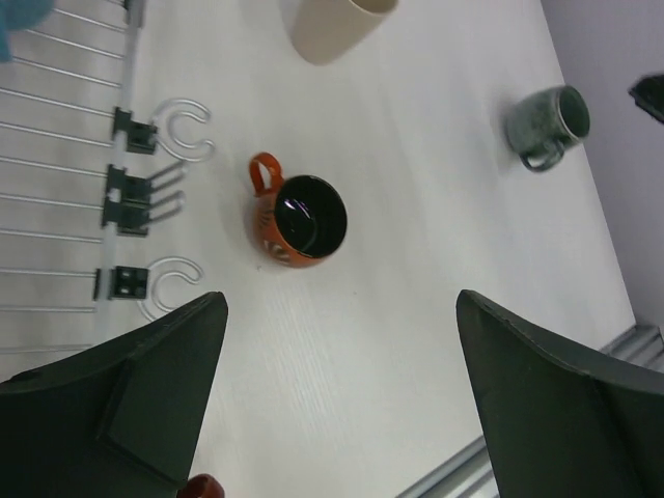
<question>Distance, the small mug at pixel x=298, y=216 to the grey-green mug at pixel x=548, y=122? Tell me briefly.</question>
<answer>My estimate is 37.7 centimeters.</answer>
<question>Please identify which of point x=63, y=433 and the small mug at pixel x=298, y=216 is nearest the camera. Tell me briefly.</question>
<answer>The closer one is point x=63, y=433.</answer>
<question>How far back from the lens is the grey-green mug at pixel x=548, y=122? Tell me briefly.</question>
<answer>Estimated at 53.6 centimeters.</answer>
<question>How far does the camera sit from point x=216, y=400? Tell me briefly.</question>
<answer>The camera is 33.8 centimeters from point x=216, y=400.</answer>
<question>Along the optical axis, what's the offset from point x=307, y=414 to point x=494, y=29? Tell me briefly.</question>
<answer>by 25.7 centimeters</answer>
